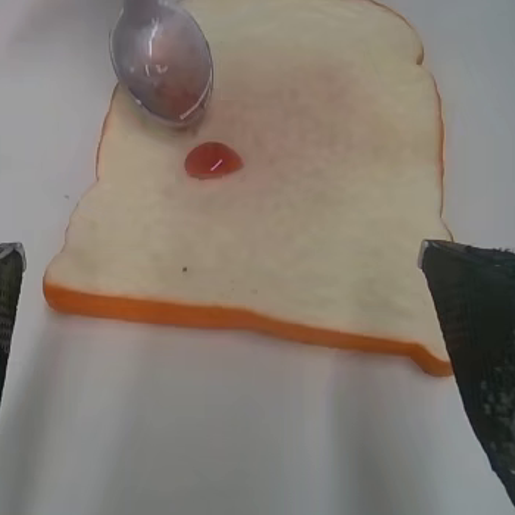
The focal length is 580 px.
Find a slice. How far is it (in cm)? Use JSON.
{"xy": [295, 246], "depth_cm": 15.3}
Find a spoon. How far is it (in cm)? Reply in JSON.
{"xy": [161, 55], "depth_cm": 16.6}
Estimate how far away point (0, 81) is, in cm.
21.9
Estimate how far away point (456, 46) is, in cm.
20.3
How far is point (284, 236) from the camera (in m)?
0.155
